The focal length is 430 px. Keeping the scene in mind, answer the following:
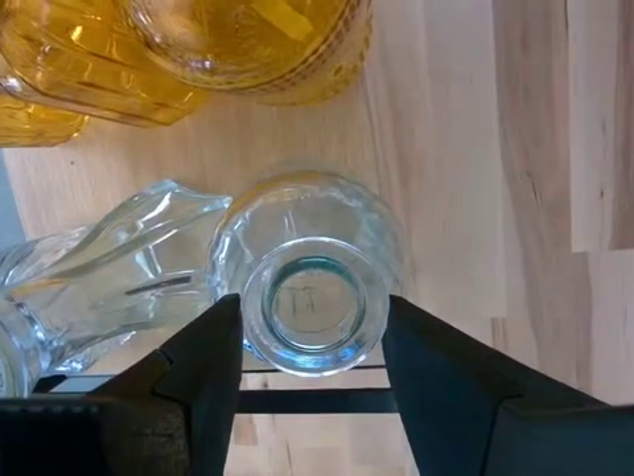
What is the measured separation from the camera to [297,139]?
0.192 m

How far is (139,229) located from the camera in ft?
0.608

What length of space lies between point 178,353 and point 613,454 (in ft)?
0.194

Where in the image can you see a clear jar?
(307, 290)

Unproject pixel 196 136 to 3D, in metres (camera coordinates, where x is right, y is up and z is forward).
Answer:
(-0.058, 0.048, 0.200)

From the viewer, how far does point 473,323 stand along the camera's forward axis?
0.346 meters

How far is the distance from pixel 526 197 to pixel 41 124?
307 mm

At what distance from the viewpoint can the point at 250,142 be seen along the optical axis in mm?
196

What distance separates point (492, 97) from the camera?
12.18 inches

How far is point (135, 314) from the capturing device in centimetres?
19.1

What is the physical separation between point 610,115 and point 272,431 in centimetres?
36.9

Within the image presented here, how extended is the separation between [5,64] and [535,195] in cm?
31.8

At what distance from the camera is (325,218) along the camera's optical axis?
4.14 inches

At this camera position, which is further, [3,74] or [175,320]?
[175,320]

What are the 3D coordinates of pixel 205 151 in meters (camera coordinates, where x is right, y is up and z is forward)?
(-0.053, 0.041, 0.201)

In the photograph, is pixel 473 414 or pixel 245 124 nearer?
pixel 473 414

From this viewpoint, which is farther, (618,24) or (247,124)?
(618,24)

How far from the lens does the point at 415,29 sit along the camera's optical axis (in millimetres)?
308
